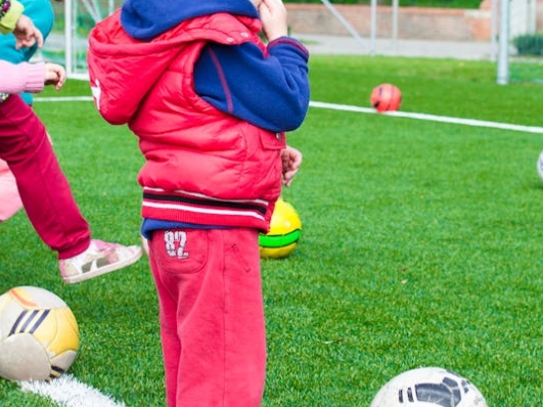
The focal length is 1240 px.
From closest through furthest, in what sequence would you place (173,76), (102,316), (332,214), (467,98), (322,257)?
(173,76) < (102,316) < (322,257) < (332,214) < (467,98)

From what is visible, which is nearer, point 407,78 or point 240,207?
point 240,207

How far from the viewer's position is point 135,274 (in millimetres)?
5625

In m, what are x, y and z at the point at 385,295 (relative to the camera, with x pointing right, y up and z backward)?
(0.48, -0.39, -5.31)

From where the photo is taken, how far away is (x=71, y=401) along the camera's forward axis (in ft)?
12.6

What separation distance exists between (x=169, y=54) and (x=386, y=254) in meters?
3.43

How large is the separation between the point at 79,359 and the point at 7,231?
2477mm

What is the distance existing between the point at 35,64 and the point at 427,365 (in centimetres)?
170

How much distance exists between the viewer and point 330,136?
1108 centimetres

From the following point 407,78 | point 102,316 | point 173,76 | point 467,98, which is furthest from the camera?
point 407,78

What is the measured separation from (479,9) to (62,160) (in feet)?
73.6

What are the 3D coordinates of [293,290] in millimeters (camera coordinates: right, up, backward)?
(95, -373, -5335)

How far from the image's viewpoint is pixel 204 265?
3.00 metres

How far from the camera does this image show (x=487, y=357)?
4425 millimetres

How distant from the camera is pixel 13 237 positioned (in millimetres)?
6478

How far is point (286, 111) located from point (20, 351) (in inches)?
59.7

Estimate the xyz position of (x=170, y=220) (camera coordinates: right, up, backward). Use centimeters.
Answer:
(-24, -4, -299)

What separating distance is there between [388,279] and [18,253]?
6.05 ft

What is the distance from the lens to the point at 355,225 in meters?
6.87

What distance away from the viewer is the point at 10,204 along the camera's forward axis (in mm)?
5735

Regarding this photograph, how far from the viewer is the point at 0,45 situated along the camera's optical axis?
17.1 feet

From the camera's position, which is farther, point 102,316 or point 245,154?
point 102,316

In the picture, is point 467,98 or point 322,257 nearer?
point 322,257
